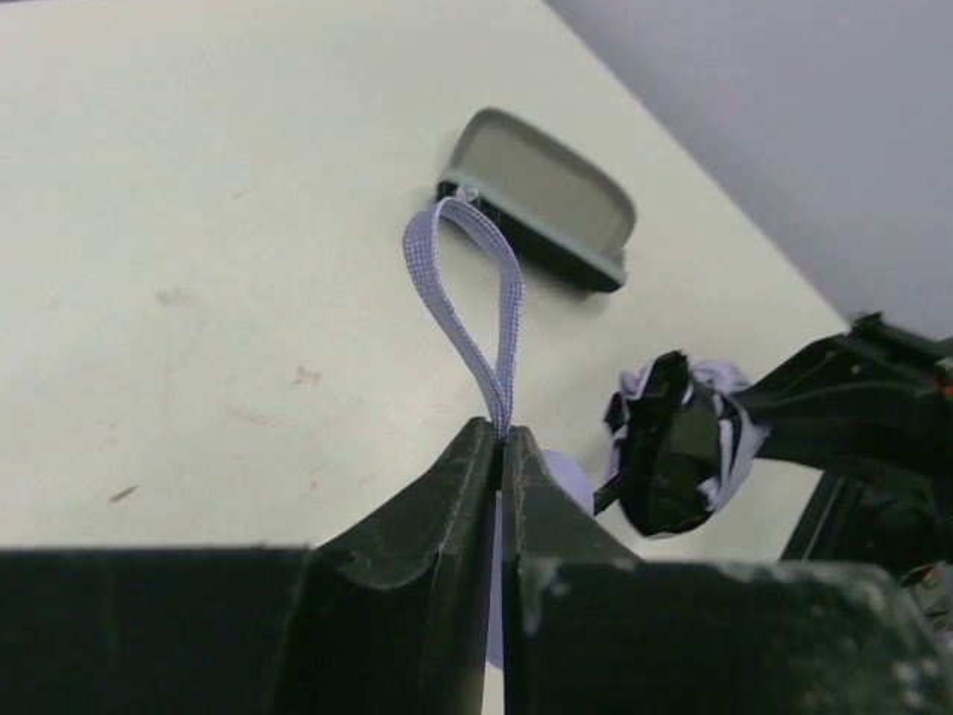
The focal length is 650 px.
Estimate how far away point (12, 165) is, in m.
0.406
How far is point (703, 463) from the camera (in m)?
0.309
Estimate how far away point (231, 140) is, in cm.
49.5
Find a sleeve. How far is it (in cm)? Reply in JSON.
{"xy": [541, 191], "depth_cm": 59.2}
